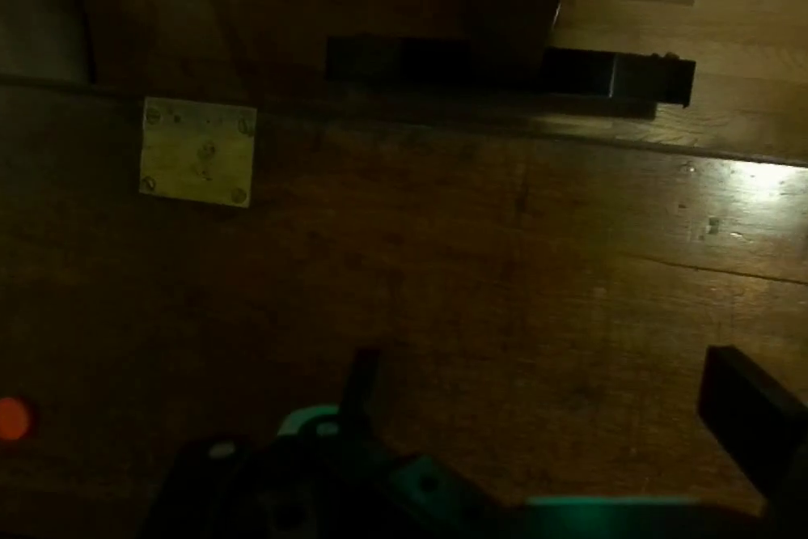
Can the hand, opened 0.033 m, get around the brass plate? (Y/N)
N

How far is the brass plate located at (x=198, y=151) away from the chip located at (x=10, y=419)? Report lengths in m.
0.244 m

